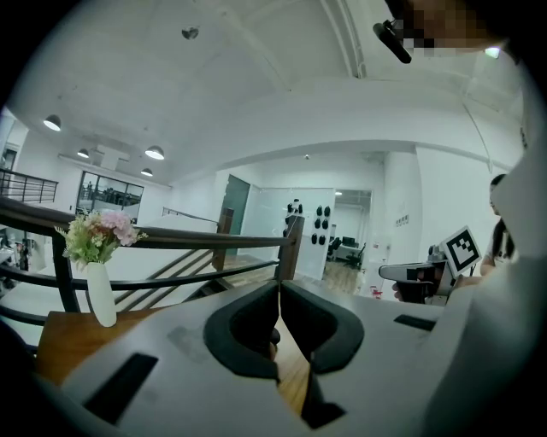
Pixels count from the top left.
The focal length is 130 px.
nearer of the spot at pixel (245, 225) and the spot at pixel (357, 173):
the spot at pixel (357, 173)
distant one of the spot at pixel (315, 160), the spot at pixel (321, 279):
the spot at pixel (315, 160)
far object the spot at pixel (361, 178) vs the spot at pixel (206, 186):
the spot at pixel (206, 186)
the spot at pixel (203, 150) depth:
2.99 m
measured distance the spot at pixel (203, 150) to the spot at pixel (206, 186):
0.99 m
